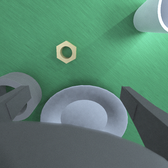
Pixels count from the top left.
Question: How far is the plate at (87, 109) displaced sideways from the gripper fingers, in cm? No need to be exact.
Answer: Right by 2 cm

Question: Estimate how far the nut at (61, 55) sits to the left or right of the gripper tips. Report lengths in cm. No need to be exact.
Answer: Left by 4 cm

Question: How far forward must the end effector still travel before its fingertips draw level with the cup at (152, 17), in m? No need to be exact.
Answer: 0.06 m

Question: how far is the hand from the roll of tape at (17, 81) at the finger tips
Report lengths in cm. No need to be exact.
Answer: 15 cm

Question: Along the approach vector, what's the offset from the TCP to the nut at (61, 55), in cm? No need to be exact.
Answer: 12 cm

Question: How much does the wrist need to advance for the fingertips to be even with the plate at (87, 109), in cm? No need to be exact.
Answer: 13 cm

